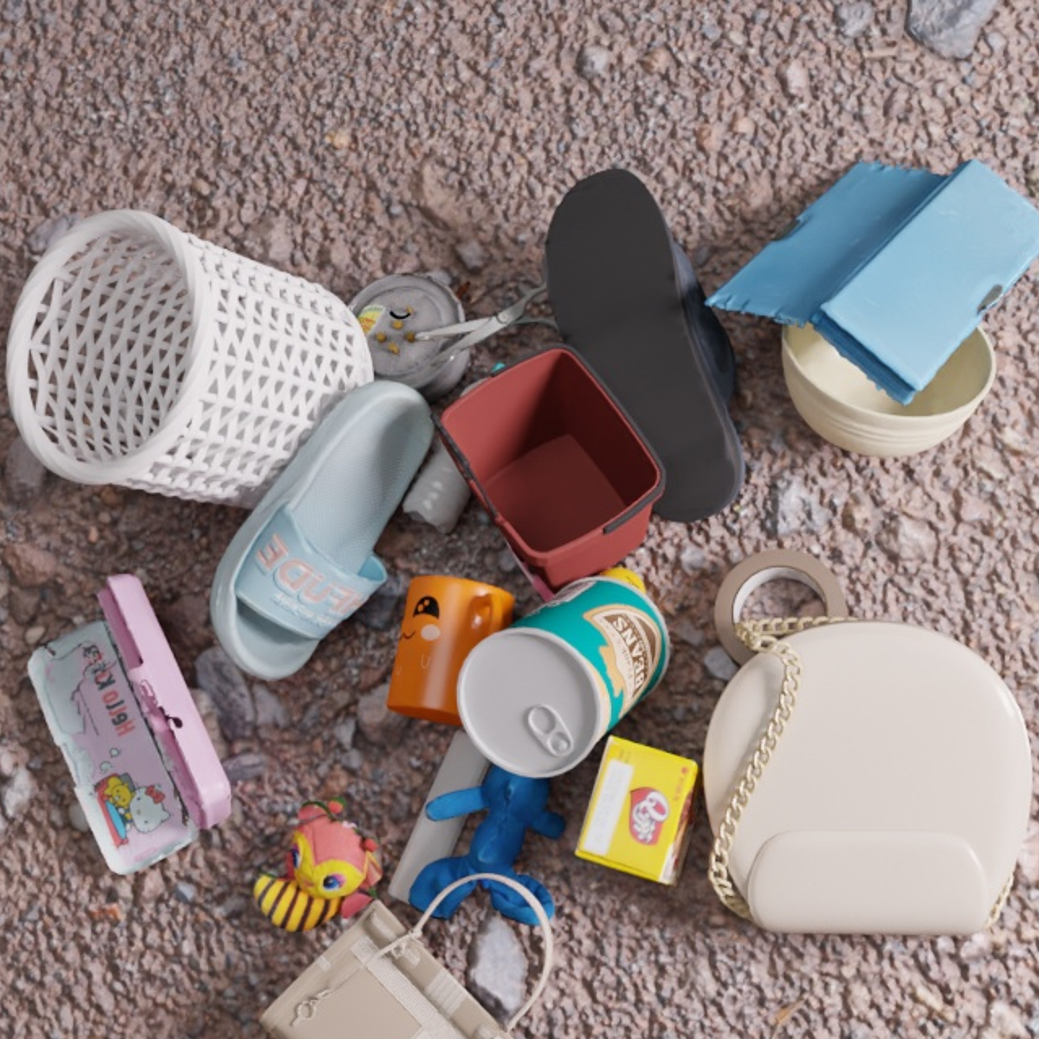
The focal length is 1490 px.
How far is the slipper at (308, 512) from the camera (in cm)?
109.1
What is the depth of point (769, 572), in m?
1.055
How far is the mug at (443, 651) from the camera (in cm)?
107.2
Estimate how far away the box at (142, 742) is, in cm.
112.6
